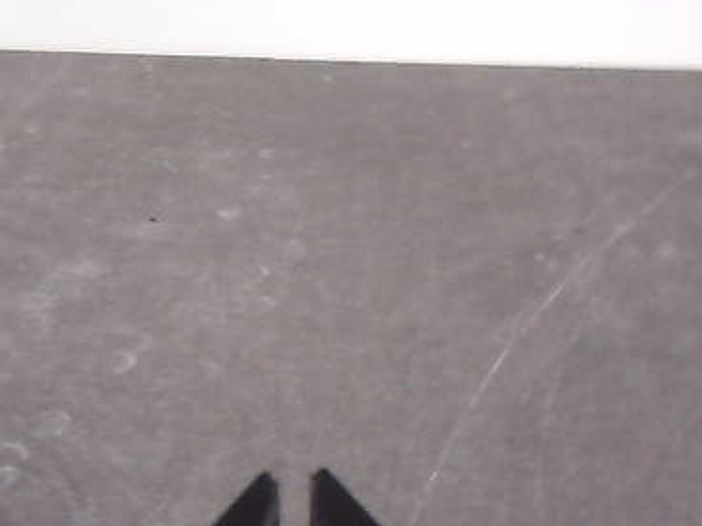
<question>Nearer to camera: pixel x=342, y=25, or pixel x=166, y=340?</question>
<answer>Pixel x=166, y=340.</answer>
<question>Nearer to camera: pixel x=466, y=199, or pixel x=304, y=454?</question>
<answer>Pixel x=304, y=454.</answer>
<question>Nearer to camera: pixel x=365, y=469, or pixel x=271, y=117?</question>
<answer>Pixel x=365, y=469.</answer>
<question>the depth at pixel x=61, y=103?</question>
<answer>Approximately 59.2 cm.</answer>
